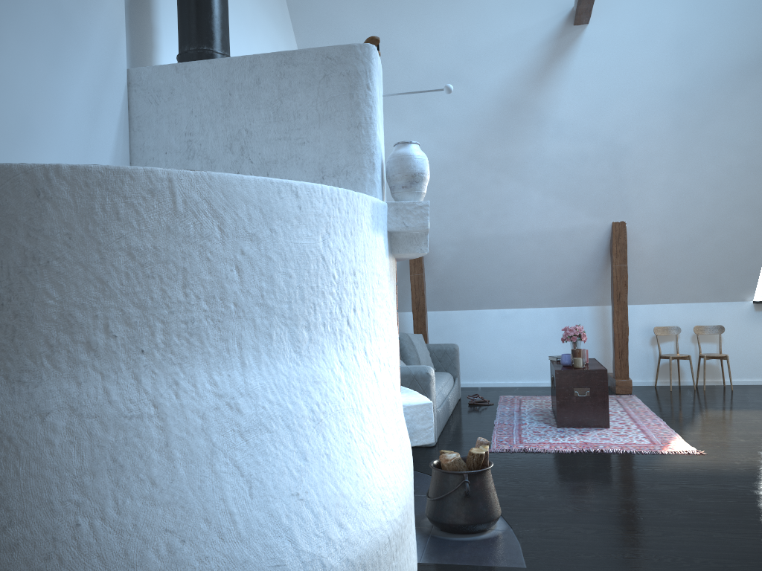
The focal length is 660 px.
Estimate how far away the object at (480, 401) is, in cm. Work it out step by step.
Edges: (468, 404), (493, 404)
Real size ≈ 26.2 cm
Size in the image = 493 - 468 = 25 px
Distance from the camera = focal length · real size / size in the image = 660 · 26.2 / 25 = 691.7 cm
